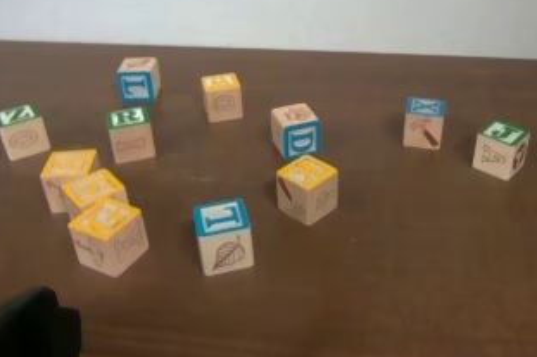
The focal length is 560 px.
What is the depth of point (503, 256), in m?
0.351
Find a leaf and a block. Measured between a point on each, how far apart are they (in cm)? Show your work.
Leaf: pixel (230, 254), depth: about 33.1 cm
Block: pixel (306, 180), depth: about 36.4 cm
Difference in the image plane: about 5.9 cm
Depth difference = 36.4 - 33.1 = 3.3 cm
Distance = sqrt(difference in the image plane^2 + depth difference^2) = sqrt(5.9^2 + 3.3^2) = 6.8 cm
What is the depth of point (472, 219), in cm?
38.0
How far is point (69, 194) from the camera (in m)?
0.352
